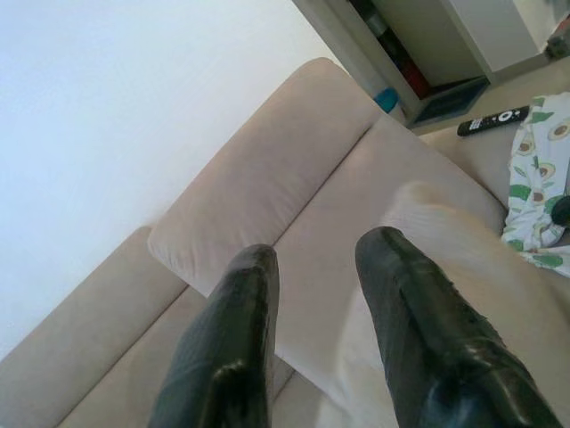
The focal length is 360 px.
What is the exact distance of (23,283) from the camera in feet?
2.77

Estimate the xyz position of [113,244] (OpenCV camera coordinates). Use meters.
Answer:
(-0.444, 0.066, 0.923)

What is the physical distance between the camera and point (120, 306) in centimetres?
85.8

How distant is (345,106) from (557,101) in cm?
42.7

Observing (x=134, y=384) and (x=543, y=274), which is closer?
(x=543, y=274)

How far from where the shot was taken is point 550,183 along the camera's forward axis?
2.158 ft

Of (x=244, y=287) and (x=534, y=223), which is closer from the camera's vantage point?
(x=244, y=287)

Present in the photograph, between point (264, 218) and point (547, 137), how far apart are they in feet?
1.88

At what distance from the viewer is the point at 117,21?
901 mm

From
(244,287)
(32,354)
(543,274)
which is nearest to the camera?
(244,287)

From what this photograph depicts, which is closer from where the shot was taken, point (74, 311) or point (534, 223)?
point (534, 223)

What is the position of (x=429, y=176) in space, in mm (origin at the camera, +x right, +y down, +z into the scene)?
(325, -94, 799)

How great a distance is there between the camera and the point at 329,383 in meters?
0.63

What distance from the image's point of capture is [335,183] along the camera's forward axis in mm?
789

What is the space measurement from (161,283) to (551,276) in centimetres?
82.6

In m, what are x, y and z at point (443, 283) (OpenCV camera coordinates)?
(0.031, 0.013, 0.070)

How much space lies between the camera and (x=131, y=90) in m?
0.92

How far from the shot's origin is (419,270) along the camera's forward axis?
0.241ft

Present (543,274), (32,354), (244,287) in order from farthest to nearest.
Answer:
(32,354), (543,274), (244,287)

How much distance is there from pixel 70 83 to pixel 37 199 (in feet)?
0.96

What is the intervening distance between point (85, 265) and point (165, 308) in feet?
0.75

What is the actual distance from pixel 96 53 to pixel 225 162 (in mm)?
475

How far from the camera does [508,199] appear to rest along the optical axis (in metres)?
0.73
